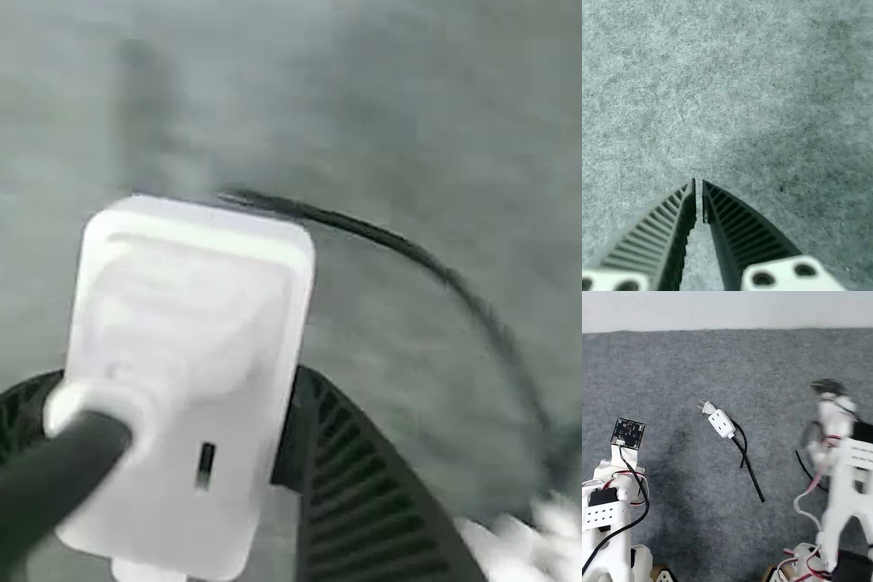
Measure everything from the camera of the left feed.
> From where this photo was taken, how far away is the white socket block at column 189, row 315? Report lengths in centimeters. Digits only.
11.0
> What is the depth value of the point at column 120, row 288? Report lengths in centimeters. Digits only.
10.9
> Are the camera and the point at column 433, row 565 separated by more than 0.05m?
Yep
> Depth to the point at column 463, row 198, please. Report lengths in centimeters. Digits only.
21.1
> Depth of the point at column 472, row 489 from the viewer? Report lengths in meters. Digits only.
0.236
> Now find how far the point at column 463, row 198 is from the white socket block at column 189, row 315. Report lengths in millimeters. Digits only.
119
